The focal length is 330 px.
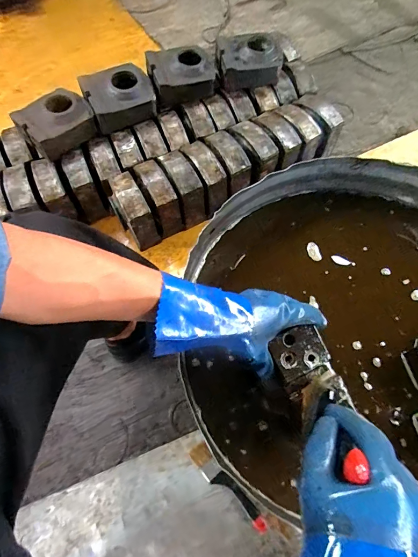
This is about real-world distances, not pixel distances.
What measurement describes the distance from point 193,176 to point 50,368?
24.59 inches

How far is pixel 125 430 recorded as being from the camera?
2.591 feet

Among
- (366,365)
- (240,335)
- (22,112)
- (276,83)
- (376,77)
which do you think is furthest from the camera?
(376,77)

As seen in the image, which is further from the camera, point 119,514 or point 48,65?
point 48,65

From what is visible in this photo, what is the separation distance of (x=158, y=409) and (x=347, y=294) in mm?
514

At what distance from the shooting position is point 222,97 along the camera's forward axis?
102.7 cm

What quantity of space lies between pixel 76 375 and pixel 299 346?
0.637 metres

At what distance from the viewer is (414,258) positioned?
611mm

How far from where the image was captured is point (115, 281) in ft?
1.162

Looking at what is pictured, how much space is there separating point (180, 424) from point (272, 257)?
0.454 m

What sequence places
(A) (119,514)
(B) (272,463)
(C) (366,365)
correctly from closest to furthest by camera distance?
(B) (272,463)
(C) (366,365)
(A) (119,514)

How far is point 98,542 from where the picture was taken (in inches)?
27.57

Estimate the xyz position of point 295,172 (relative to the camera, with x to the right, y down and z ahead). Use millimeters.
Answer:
(159, -194, 612)

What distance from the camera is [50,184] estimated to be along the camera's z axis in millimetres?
917

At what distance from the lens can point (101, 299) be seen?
345 mm

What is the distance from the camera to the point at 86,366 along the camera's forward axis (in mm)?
862

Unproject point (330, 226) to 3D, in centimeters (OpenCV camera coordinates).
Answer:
(23.4, -10.0, 64.1)

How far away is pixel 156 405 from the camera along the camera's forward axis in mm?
810

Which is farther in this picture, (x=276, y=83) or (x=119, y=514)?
(x=276, y=83)

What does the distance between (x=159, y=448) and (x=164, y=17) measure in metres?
1.789

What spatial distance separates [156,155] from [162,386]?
63.9cm

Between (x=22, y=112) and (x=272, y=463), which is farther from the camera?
(x=22, y=112)

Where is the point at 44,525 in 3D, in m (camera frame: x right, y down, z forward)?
(-0.352, 0.530, 0.716)
